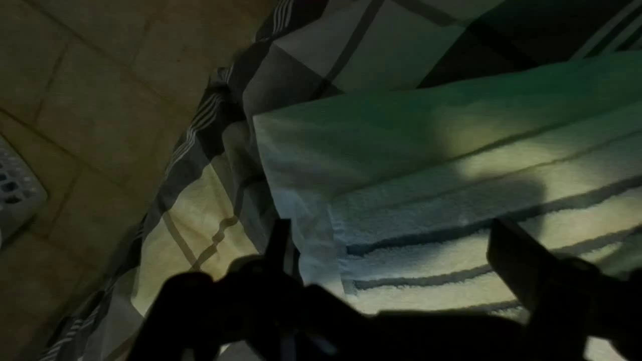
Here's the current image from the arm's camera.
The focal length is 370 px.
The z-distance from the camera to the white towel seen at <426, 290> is 20.4 cm.
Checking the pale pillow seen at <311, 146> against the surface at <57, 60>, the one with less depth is the pale pillow seen at <311, 146>.
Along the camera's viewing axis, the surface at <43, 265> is 116.8 cm out.
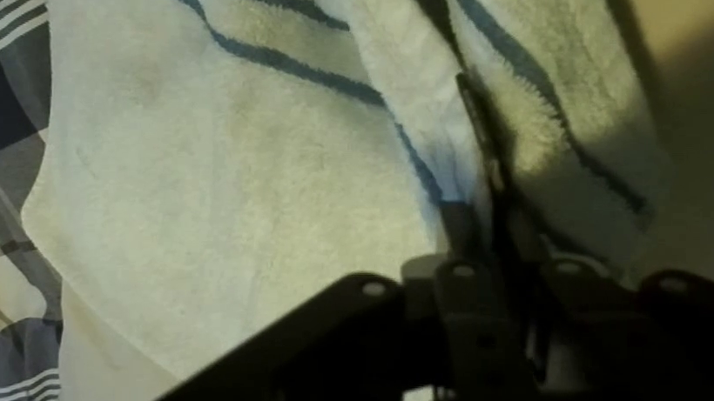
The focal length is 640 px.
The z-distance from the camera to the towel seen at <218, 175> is 31.0 cm.
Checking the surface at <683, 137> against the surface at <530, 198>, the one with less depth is the surface at <530, 198>.
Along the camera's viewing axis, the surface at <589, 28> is 16.3 cm out.
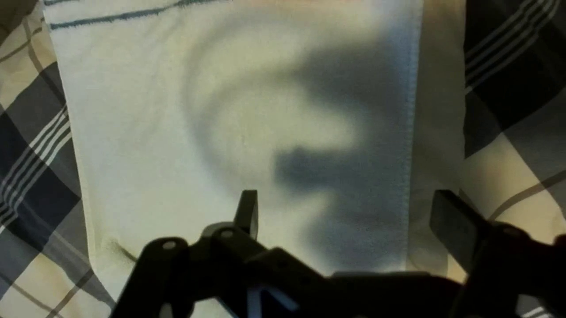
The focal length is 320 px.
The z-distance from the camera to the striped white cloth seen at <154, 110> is 32.4 cm.
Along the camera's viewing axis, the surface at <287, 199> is 31.7 cm out.
